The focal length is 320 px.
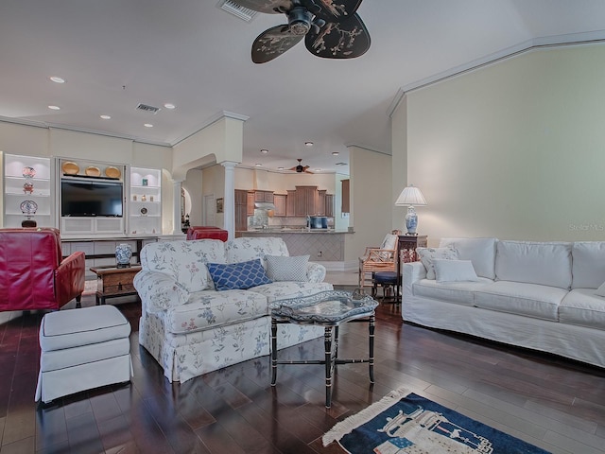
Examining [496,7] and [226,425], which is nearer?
[226,425]

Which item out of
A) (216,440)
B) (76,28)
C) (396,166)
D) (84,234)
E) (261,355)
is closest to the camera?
(216,440)

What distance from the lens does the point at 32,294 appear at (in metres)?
3.40

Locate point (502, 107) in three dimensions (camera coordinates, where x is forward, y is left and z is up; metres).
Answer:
(3.80, -2.39, 1.43)

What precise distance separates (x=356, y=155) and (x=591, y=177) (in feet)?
15.7

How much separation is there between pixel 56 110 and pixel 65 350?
524 cm

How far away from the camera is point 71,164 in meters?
6.61

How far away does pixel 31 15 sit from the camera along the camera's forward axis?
300 cm

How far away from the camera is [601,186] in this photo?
3.22m

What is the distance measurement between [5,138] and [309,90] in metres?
5.69

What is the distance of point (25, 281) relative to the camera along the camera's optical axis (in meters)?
3.37

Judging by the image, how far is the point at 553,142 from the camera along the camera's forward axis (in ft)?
11.4

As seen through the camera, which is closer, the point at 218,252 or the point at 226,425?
the point at 226,425

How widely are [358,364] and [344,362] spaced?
297 mm

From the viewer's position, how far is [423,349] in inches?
113

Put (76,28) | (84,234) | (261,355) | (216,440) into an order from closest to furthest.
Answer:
(216,440) < (261,355) < (76,28) < (84,234)

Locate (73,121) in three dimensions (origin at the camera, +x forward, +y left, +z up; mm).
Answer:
(6051, 4370, 2009)

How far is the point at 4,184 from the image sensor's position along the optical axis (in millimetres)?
5918

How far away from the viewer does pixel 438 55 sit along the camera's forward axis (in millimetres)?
3744

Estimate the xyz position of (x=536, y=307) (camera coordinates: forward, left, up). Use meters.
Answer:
(2.73, -2.02, -0.70)

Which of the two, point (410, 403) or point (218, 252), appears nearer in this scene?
point (410, 403)

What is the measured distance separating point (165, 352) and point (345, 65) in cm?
369

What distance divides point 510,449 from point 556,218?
2.84 metres
